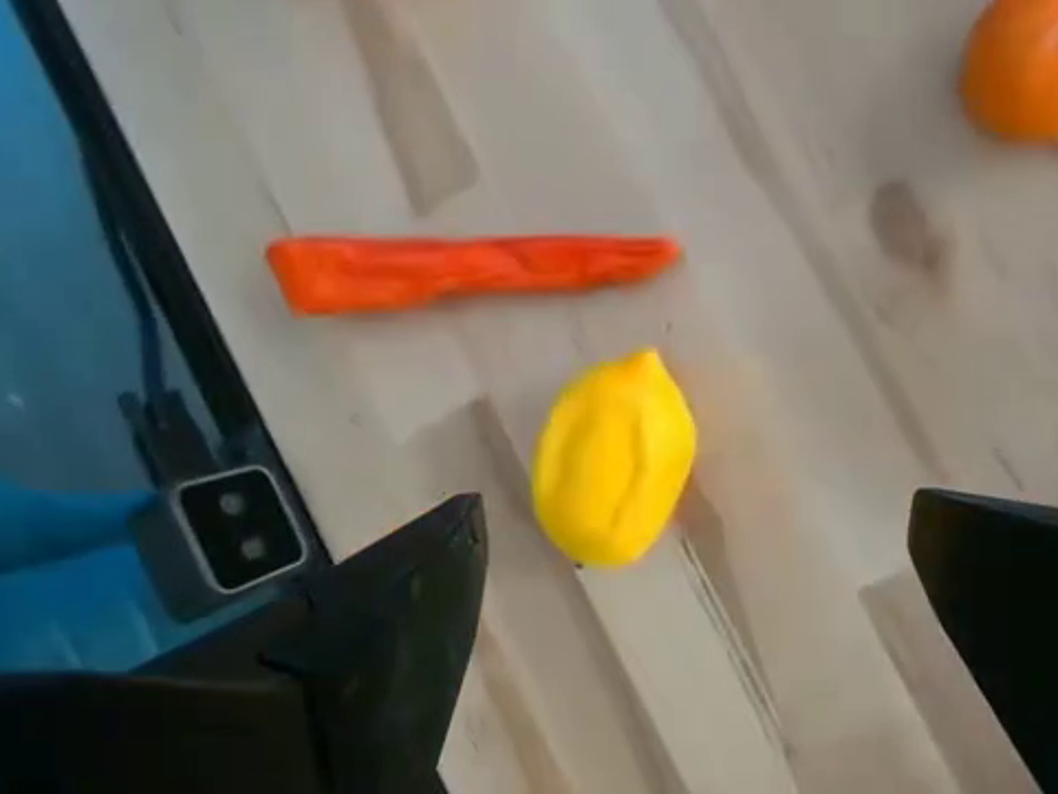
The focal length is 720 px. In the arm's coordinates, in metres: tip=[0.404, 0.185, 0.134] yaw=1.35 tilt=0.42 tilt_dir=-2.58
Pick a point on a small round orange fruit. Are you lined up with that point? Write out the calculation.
Small round orange fruit: at (1050, 65)
Spot straight below the gripper: (792, 428)
Offset right in the image ≈ 0.068 m
Offset up in the image ≈ 0.102 m
Image right, in the arm's axes = (cos(yaw), sin(yaw)) = (cos(1.35), sin(1.35)) = (0.219, 0.976)
Image up, in the arm's axes = (-sin(yaw), cos(yaw)) = (-0.976, 0.219)
Move = offset right · image right + offset up · image up = 0.068 · (0.219, 0.976) + 0.102 · (-0.976, 0.219) = (-0.085, 0.089) m
New position = tip + move = (0.404, 0.185) + (-0.085, 0.089) = (0.319, 0.274) m
Length of the move = √((-0.085)² + 0.089²) = 0.123 m
Lined up (within 0.02 m)? 0.123 ≥ 0.02, so no
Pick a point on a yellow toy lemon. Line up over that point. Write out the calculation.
Yellow toy lemon: at (613, 459)
Spot straight below the gripper: (792, 428)
Offset right in the image ≈ -0.048 m
Offset up in the image ≈ -0.007 m
Image right, in the arm's axes = (cos(yaw), sin(yaw)) = (cos(1.35), sin(1.35)) = (0.219, 0.976)
Image up, in the arm's axes = (-sin(yaw), cos(yaw)) = (-0.976, 0.219)
Move = offset right · image right + offset up · image up = -0.048 · (0.219, 0.976) + (-0.007) · (-0.976, 0.219) = (-0.004, -0.048) m
New position = tip + move = (0.404, 0.185) + (-0.004, -0.048) = (0.400, 0.137) m
Length of the move = √((-0.004)² + (-0.048)²) = 0.048 m
Lined up before moving (within 0.02 m)? 0.048 ≥ 0.02, so no
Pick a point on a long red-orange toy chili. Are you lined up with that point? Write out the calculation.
Long red-orange toy chili: at (468, 267)
Spot straight below the gripper: (792, 428)
Offset right in the image ≈ -0.109 m
Offset up in the image ≈ 0.055 m
Image right, in the arm's axes = (cos(yaw), sin(yaw)) = (cos(1.35), sin(1.35)) = (0.219, 0.976)
Image up, in the arm's axes = (-sin(yaw), cos(yaw)) = (-0.976, 0.219)
Move = offset right · image right + offset up · image up = -0.109 · (0.219, 0.976) + 0.055 · (-0.976, 0.219) = (-0.078, -0.094) m
New position = tip + move = (0.404, 0.185) + (-0.078, -0.094) = (0.326, 0.091) m
Length of the move = √((-0.078)² + (-0.094)²) = 0.122 m
Lined up (within 0.02 m)? 0.122 ≥ 0.02, so no
